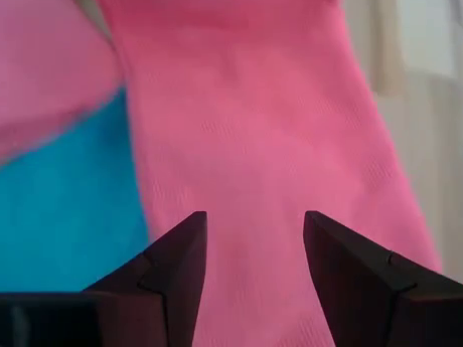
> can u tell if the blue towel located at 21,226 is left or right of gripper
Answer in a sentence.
To center on the blue towel located at 21,226, the arm must translate left.
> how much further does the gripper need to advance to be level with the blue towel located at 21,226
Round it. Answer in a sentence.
The along-axis distance from the fingertips to the blue towel located at 21,226 works out to 1 in.
